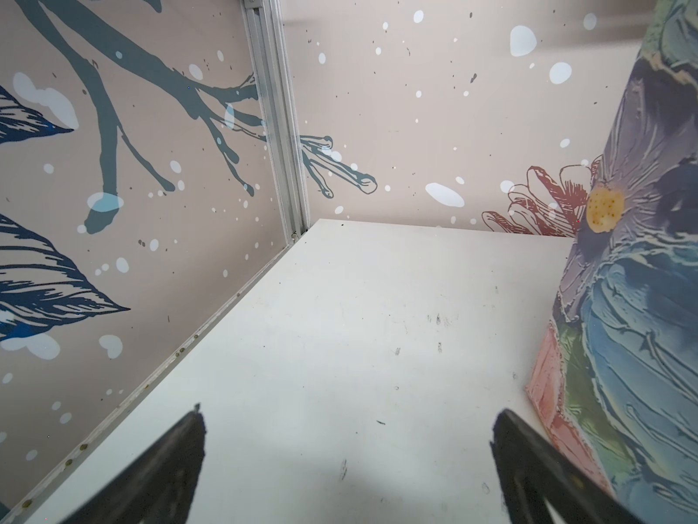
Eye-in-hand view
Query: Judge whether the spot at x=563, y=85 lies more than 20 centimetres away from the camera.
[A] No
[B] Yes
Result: B
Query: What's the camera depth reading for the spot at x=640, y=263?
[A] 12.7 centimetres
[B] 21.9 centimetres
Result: A
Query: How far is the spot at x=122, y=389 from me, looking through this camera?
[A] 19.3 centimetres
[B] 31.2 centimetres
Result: B
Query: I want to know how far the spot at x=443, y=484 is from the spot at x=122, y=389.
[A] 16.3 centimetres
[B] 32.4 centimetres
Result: B
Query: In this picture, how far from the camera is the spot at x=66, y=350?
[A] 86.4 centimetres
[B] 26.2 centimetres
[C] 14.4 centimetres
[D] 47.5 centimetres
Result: B
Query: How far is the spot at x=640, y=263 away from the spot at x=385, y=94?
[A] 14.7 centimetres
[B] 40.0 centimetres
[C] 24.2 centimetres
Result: B
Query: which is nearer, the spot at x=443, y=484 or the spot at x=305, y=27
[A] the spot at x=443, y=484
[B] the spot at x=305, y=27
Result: A
